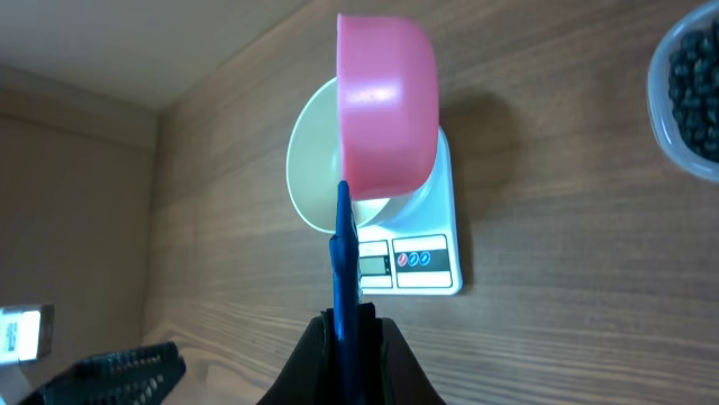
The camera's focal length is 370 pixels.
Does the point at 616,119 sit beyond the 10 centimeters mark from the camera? Yep
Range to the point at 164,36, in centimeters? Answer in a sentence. The point at 164,36 sits 69.2 centimeters from the camera.
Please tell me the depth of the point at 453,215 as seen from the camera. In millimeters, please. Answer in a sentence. The depth of the point at 453,215 is 372 millimeters.
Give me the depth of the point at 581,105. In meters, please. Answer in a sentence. From the lens, the point at 581,105 is about 0.324 meters away.
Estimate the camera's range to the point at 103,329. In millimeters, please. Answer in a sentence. In this image, the depth of the point at 103,329 is roughly 836 millimeters.
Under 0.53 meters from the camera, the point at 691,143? Yep
